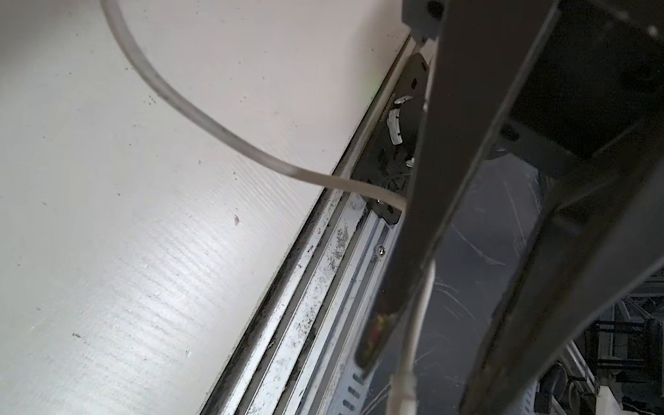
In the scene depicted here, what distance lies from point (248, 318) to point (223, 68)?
169 millimetres

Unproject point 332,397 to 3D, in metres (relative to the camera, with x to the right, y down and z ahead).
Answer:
(0.003, 0.147, 0.355)

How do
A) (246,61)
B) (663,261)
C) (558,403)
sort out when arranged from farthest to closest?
(558,403), (246,61), (663,261)

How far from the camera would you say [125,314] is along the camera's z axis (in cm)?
26.6

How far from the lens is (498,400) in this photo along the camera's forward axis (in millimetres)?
89

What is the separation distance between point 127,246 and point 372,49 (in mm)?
301

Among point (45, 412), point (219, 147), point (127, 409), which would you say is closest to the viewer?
point (45, 412)

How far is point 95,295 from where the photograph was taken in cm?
25.8

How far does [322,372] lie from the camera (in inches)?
13.79

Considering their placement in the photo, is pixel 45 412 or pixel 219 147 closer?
pixel 45 412

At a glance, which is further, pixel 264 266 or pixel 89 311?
pixel 264 266

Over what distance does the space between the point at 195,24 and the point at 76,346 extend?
203 millimetres

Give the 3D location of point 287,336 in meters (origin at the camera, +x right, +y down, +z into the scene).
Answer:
(-0.032, 0.093, 0.336)

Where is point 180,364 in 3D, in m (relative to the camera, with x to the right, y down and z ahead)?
(-0.092, 0.092, 0.283)

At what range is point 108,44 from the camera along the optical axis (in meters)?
0.278

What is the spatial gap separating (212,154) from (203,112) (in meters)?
0.027

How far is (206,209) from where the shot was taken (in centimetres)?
30.7

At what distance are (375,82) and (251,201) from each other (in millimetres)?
197

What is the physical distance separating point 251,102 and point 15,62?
0.137 meters

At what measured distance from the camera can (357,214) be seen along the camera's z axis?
0.406 metres

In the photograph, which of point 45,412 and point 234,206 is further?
point 234,206

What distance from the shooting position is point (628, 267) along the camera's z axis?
81 millimetres

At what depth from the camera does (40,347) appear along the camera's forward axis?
23.9cm
